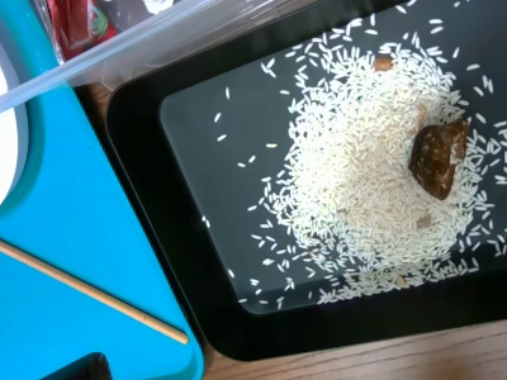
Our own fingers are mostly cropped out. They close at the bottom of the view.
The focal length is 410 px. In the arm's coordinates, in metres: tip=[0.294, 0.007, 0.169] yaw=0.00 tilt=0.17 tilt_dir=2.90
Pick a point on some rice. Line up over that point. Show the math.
Rice: at (361, 190)
Going straight down, the gripper lands at: (354, 178)
Gap right in the image ≈ 0.005 m
Gap up in the image ≈ -0.007 m
Image right, in the arm's axes = (cos(yaw), sin(yaw)) = (cos(0.00), sin(0.00)) = (1.000, 0.000)
Image up, in the arm's axes = (-sin(yaw), cos(yaw)) = (0.000, 1.000)
Move = gap right · image right + gap up · image up = 0.005 · (1.000, 0.000) + (-0.007) · (0.000, 1.000) = (0.005, -0.007) m
Goal = tip + move = (0.294, 0.007) + (0.005, -0.007) = (0.299, 0.000) m
Distance to move = √(0.005² + (-0.007)²) = 0.009 m
Lined up already (within 0.02 m)? 0.009 < 0.02, so yes
